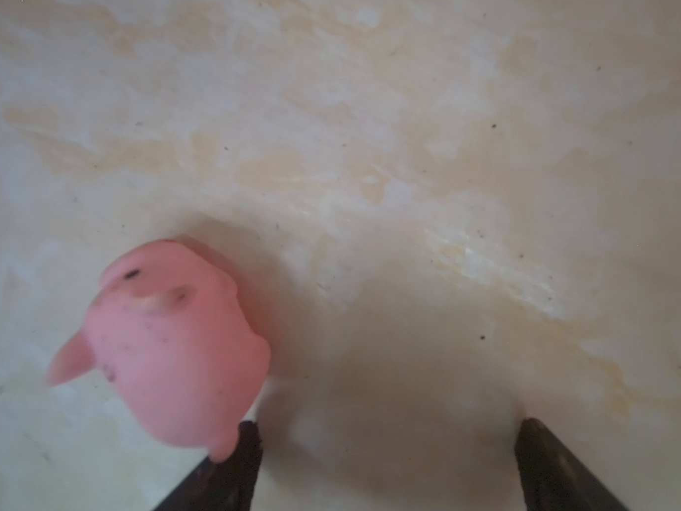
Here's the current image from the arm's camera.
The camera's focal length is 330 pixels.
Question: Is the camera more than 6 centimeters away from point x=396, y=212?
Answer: yep

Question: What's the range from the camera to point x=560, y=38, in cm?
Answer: 7.8

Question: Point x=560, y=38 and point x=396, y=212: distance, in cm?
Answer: 6.0

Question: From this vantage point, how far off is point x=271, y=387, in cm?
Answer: 10.2

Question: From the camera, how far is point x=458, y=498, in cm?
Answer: 9.7

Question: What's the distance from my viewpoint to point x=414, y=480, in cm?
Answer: 9.8

